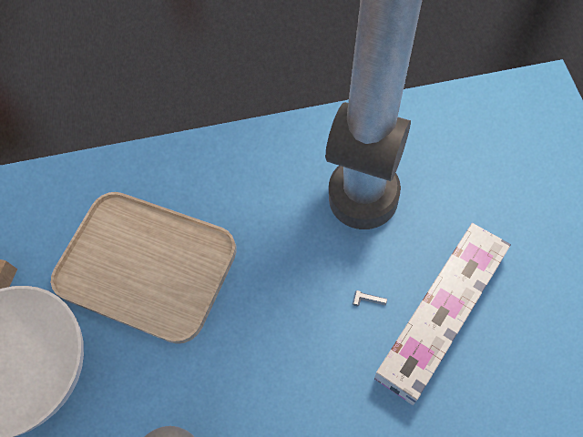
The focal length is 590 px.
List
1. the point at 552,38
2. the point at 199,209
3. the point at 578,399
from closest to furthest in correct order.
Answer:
the point at 578,399, the point at 199,209, the point at 552,38

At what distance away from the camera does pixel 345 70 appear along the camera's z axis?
1597 millimetres

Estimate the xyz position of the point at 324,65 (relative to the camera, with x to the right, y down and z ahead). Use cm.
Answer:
(9.1, -41.9, 161.0)

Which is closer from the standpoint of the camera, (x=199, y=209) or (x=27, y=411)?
(x=27, y=411)

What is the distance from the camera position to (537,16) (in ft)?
5.344

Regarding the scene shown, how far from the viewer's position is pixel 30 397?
0.617m

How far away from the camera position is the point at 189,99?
1593 mm

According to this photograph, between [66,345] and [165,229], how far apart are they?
16.5 centimetres

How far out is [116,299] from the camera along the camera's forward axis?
65.8 cm

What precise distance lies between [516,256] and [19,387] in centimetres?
55.2

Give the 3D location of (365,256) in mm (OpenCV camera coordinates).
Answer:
(83, 42, 662)

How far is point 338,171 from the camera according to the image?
0.671 m

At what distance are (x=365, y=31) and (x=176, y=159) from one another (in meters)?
0.346

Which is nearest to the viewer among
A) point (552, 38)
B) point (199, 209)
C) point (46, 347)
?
point (46, 347)

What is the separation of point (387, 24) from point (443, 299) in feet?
0.935

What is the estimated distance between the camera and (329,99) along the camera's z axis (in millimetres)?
1559

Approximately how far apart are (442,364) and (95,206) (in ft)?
1.425

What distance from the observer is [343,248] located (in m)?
0.668

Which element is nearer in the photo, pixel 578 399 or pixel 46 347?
pixel 578 399

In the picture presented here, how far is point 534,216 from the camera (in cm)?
66.8

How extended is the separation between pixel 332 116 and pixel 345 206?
150 mm

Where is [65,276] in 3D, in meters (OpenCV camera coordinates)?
(-0.259, 0.066, 0.675)

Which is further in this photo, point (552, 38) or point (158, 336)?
point (552, 38)
